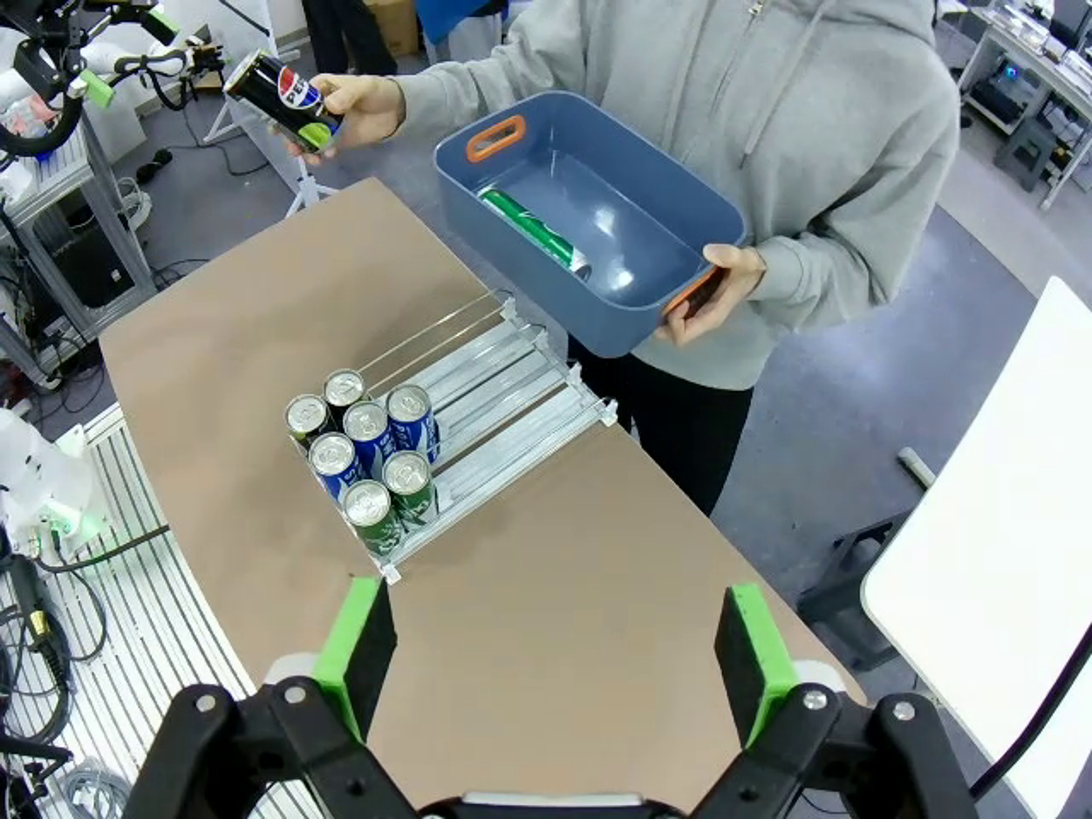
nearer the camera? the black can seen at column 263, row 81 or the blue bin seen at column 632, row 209 black can
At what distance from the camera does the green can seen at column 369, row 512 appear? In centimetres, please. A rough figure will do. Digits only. 62
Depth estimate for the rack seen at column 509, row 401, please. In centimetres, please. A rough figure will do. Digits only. 85
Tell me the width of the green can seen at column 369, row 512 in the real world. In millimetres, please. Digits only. 48
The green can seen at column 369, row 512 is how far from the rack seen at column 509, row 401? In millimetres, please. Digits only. 294
